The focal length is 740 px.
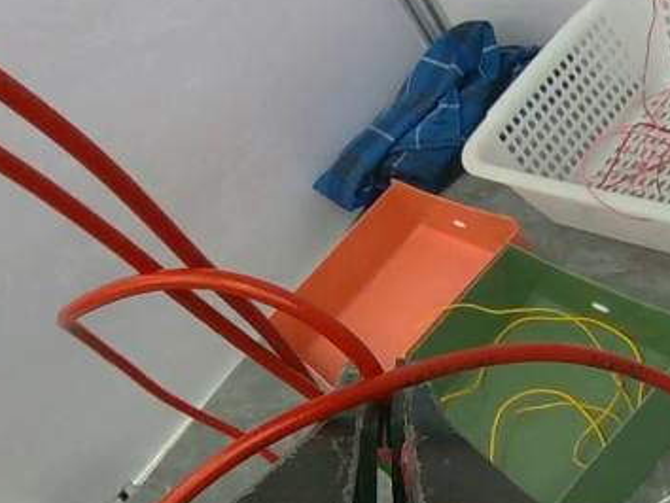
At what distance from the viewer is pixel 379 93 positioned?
0.92 m

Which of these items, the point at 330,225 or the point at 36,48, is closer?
the point at 36,48

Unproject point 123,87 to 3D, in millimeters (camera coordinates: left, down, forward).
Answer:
(206, -160, 751)

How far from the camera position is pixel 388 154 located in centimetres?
79.1

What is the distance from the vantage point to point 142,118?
0.77 m

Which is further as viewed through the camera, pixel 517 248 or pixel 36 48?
pixel 36 48

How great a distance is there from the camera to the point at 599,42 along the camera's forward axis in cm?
66.5

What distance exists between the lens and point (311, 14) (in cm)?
84.5

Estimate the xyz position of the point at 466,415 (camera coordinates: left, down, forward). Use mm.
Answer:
(-103, 128, 567)

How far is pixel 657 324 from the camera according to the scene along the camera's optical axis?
1.530 feet

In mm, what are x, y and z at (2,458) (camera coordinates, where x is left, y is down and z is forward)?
(331, 208, 762)

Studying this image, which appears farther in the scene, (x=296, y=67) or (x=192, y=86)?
(x=296, y=67)

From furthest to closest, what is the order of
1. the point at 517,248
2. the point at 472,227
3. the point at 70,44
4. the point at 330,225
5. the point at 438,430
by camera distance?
the point at 330,225, the point at 70,44, the point at 472,227, the point at 517,248, the point at 438,430

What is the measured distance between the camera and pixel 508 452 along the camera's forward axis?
0.52 metres

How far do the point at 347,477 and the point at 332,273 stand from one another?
63.7cm

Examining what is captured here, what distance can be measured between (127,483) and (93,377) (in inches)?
5.38

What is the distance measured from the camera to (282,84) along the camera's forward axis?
844mm

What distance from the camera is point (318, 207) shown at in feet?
2.97

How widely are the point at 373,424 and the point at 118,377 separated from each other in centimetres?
74.6

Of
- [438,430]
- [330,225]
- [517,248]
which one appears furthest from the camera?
[330,225]

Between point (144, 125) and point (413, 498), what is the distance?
73.3 cm

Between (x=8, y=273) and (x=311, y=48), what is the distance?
15.72 inches

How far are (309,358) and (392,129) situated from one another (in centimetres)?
26.6
